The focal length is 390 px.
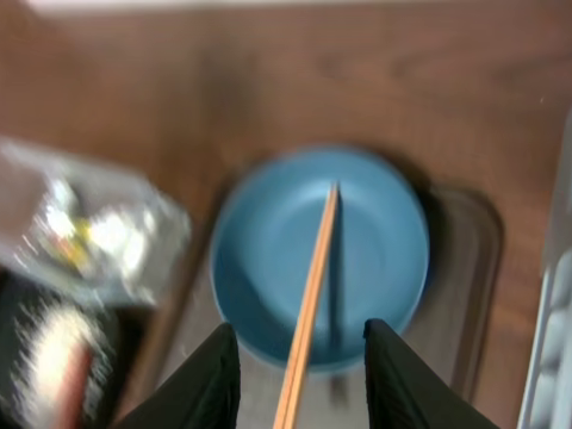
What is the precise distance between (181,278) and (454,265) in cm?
28.9

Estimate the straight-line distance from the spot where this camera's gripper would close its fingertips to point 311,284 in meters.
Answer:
0.252

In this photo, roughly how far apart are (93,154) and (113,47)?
19.9cm

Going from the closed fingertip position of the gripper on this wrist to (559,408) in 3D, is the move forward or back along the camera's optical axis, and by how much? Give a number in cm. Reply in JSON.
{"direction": "forward", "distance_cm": 11.1}

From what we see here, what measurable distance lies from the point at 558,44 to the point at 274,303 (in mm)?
373

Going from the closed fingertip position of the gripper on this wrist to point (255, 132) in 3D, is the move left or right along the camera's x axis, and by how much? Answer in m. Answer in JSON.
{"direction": "left", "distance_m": 0.038}

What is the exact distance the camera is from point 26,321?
518 mm

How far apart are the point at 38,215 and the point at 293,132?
39.8 centimetres

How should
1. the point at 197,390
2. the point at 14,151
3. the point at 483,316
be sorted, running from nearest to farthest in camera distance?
1. the point at 197,390
2. the point at 483,316
3. the point at 14,151

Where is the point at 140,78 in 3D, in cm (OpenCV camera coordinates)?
(-22.2, -20.8, 59.0)

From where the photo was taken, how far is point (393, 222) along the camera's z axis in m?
0.356

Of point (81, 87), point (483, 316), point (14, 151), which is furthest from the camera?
point (81, 87)

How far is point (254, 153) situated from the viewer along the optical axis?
46.3 centimetres

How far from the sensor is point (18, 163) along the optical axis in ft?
1.816

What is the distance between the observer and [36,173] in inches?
22.72

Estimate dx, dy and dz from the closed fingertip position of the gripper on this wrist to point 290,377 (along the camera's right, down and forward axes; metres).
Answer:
(0.002, 0.094, 0.209)

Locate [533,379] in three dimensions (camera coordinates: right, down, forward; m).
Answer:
(0.169, 0.113, 0.259)

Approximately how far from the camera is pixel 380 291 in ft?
1.156

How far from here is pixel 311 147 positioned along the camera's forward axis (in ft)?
1.425

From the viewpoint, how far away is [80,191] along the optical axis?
1.831ft

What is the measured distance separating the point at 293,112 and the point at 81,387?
39.7 centimetres

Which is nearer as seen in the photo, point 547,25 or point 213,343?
point 213,343

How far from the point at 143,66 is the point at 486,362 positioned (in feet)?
1.938

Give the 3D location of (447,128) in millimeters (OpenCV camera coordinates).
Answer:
(161, -86, 381)

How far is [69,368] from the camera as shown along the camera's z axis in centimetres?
44.3

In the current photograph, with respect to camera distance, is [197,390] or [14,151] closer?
[197,390]

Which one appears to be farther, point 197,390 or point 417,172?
point 417,172
